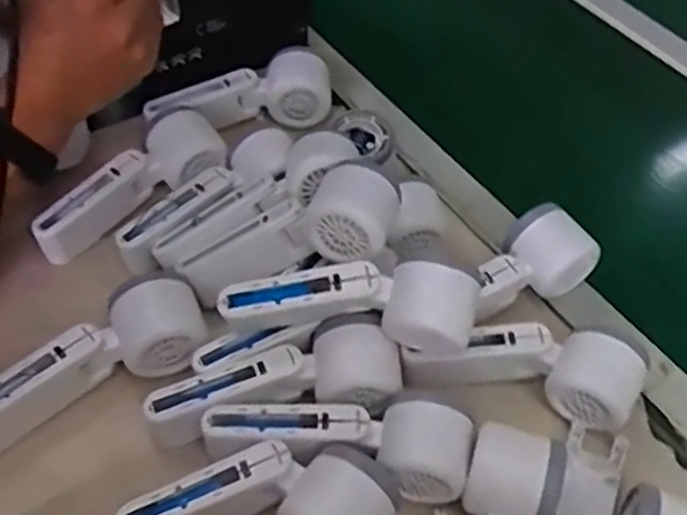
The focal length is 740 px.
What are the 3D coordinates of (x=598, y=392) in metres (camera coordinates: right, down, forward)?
(0.170, 0.090, 0.486)

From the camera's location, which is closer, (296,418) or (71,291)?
(296,418)

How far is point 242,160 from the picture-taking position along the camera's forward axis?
1.947 feet

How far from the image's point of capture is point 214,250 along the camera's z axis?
53.4 centimetres

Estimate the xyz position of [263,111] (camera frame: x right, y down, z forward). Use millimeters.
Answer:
(-70, -129, 662)

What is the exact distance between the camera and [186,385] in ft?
1.562

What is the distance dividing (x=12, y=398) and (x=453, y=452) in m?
0.271

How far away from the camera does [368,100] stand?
714 mm

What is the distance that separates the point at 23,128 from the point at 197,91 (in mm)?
182

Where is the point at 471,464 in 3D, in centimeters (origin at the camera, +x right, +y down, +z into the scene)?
(7.9, 12.7, 45.1)

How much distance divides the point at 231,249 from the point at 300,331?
0.264 feet

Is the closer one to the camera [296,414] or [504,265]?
[296,414]

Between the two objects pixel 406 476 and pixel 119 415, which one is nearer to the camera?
pixel 406 476

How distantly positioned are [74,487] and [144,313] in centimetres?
11.9

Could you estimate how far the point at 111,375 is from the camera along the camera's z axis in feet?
1.672

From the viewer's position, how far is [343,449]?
1.486ft

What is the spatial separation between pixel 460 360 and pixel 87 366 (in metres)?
0.246

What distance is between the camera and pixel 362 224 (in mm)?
490

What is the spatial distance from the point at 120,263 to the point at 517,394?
301mm

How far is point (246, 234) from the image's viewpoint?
0.532m

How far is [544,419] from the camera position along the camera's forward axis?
52.3 centimetres
